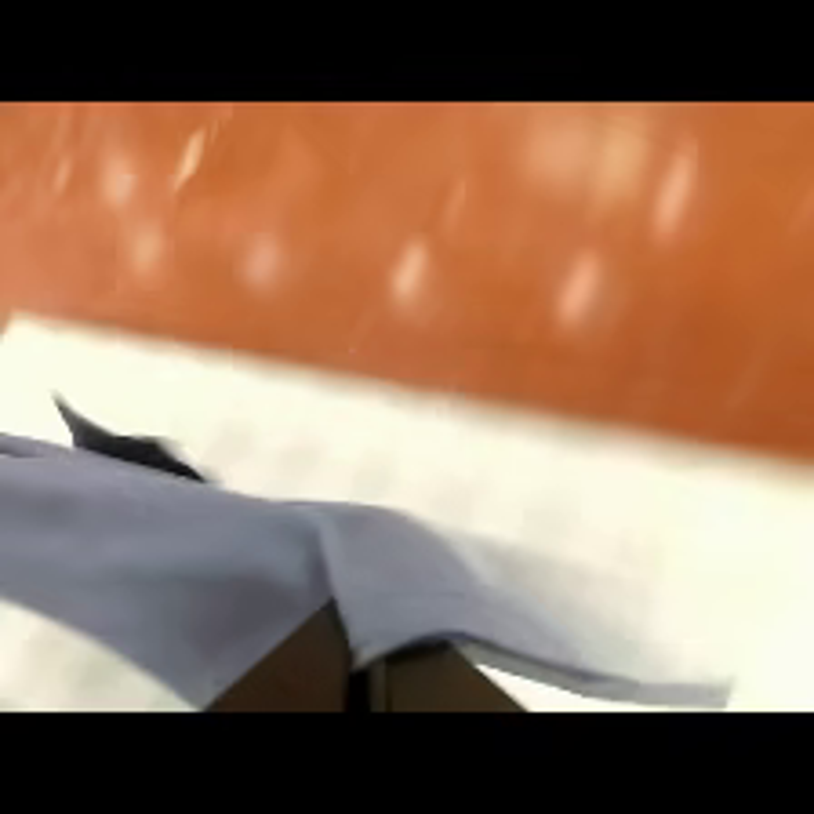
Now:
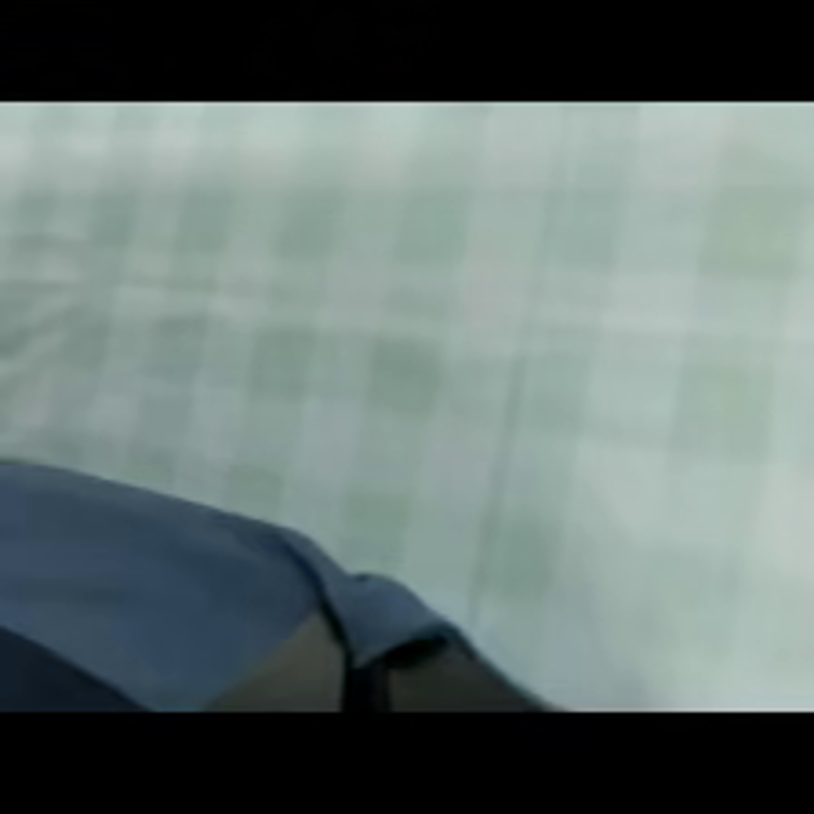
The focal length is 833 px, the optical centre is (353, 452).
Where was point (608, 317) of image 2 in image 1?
[638, 682]
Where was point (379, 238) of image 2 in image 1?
[479, 574]
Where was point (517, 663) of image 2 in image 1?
out of view
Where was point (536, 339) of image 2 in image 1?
[583, 682]
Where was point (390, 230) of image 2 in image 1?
[488, 571]
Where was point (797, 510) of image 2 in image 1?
out of view
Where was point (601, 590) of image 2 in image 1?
out of view
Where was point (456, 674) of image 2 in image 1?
on the gripper
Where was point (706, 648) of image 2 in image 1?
out of view
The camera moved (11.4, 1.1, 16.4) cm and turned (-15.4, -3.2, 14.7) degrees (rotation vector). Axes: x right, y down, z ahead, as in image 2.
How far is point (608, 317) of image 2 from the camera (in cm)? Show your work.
Match in image 1: (638, 682)
Lens distortion: small
With the camera's turn undone = (638, 682) rotated by (15.4, 3.2, -14.7) degrees = (704, 373)
Parallax in x = 704 - 608 = 96 px
Pixels from centre = 704 - 353 = 351 px
Depth = (focal length * move right - pixels from centre * move ahead) / parallax = (833 * 11.4 - 351 * 16.4) / 96 = (9496.2 - 5756.4) / 96 = 3739.8 / 96 = 39.0 cm
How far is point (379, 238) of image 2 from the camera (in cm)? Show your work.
Match in image 1: (479, 574)
Lens distortion: small
With the camera's turn undone = (479, 574) rotated by (15.4, 3.2, -14.7) degrees = (526, 309)
Parallax in x = 526 - 379 = 147 px
Pixels from centre = 526 - 353 = 173 px
Depth = (focal length * move right - pixels from centre * move ahead) / parallax = (833 * 11.4 - 173 * 16.4) / 147 = (9496.2 - 2837.2) / 147 = 6659 / 147 = 45.3 cm
